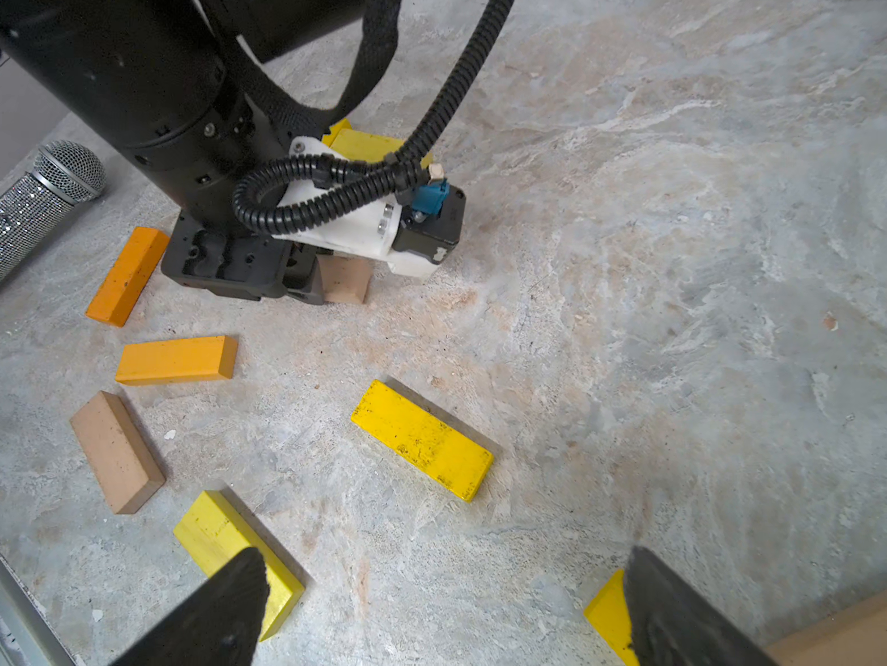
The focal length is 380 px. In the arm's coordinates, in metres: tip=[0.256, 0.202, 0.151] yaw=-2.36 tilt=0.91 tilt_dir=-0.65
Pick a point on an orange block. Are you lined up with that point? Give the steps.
Orange block: pixel (117, 295)
Where the gripper would land if it went straight down: (483, 549)
Offset right in the picture ≈ -0.309 m
Offset up in the picture ≈ 0.183 m
Picture right, in the arm's axes = (cos(yaw), sin(yaw)) = (cos(-2.36), sin(-2.36)) = (-0.710, -0.704)
Picture up, in the arm's axes = (-sin(yaw), cos(yaw)) = (0.704, -0.710)
Move = offset right × picture right + offset up × picture up = -0.309 × (-0.710, -0.704) + 0.183 × (0.704, -0.710) = (0.348, 0.088) m
Target = tip + move = (0.256, 0.202) + (0.348, 0.088) = (0.604, 0.290) m
Distance to move = √(0.348² + 0.088²) = 0.359 m
Lined up (within 0.02 m)? 0.359 ≥ 0.02, so no
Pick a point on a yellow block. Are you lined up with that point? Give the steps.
Yellow block: pixel (423, 440)
Where the gripper would land if it went straight down: (483, 549)
Offset right in the picture ≈ -0.034 m
Offset up in the picture ≈ 0.056 m
Picture right, in the arm's axes = (cos(yaw), sin(yaw)) = (cos(-2.36), sin(-2.36)) = (-0.710, -0.704)
Picture up, in the arm's axes = (-sin(yaw), cos(yaw)) = (0.704, -0.710)
Move = offset right × picture right + offset up × picture up = -0.034 × (-0.710, -0.704) + 0.056 × (0.704, -0.710) = (0.064, -0.016) m
Target = tip + move = (0.256, 0.202) + (0.064, -0.016) = (0.320, 0.186) m
Distance to move = √(0.064² + (-0.016)²) = 0.066 m
Lined up (within 0.02 m)? 0.066 ≥ 0.02, so no
